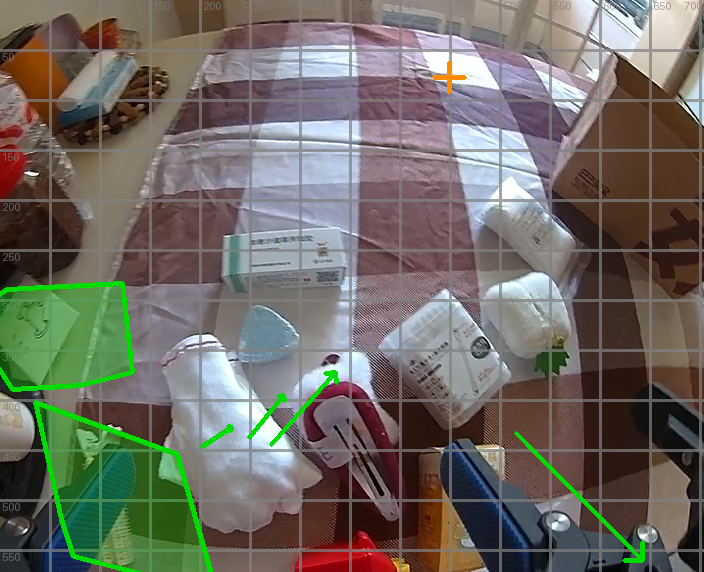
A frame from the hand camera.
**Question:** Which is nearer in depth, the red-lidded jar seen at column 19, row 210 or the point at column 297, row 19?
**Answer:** The red-lidded jar seen at column 19, row 210.

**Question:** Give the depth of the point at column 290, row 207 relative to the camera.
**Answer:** About 330 millimetres.

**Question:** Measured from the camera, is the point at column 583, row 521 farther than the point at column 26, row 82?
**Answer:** Nope.

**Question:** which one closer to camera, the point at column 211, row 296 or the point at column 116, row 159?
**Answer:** The point at column 211, row 296.

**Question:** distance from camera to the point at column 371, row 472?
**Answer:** About 215 millimetres.

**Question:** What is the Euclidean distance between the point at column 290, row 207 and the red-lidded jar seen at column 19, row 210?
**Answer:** About 239 millimetres.

